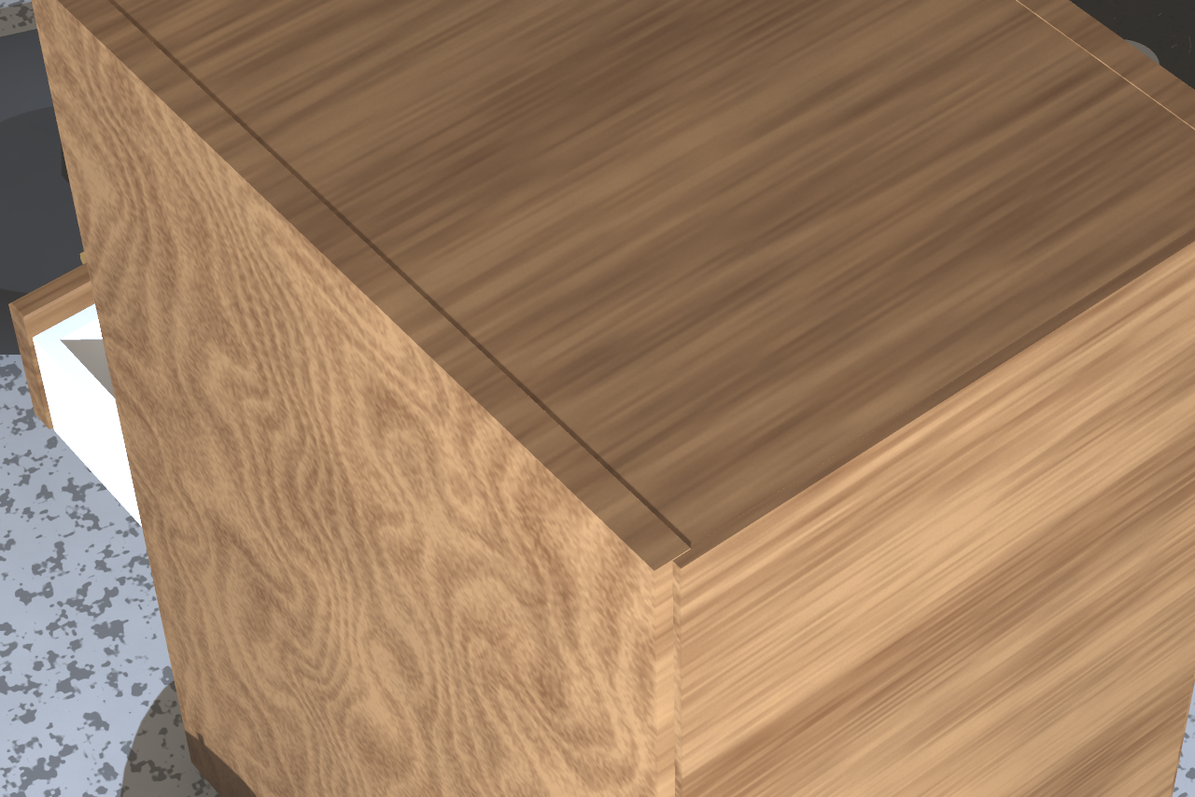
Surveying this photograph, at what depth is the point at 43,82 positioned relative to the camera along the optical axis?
1.581m

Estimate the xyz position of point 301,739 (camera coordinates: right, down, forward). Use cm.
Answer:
(-11.1, 12.8, 115.2)

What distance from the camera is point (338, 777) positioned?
113.7cm

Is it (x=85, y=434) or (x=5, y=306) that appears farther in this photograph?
(x=5, y=306)

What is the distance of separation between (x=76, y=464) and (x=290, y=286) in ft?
1.693

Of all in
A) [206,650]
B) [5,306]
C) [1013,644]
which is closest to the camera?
[1013,644]

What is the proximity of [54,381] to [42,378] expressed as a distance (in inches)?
0.58

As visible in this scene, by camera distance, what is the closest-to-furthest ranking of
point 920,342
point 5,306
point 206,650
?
point 920,342 → point 206,650 → point 5,306

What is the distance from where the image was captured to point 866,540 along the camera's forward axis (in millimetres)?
867

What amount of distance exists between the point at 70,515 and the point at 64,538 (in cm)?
1.4

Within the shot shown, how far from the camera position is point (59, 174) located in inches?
60.67

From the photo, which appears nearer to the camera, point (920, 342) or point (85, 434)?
point (920, 342)

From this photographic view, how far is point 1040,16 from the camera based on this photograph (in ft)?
3.130

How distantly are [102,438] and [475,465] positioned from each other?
40.8 centimetres

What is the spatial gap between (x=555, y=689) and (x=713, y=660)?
0.076 meters

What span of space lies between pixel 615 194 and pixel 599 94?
0.044 meters

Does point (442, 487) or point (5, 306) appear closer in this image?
point (442, 487)

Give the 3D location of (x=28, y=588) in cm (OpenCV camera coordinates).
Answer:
(-25.3, 8.4, 136.8)

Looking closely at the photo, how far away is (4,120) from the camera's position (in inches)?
61.77

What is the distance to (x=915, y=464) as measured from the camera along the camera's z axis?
0.859 m

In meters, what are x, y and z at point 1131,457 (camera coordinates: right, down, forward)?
(0.164, 0.018, 0.945)

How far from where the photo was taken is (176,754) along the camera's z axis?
51.37 inches

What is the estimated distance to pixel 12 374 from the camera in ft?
4.775
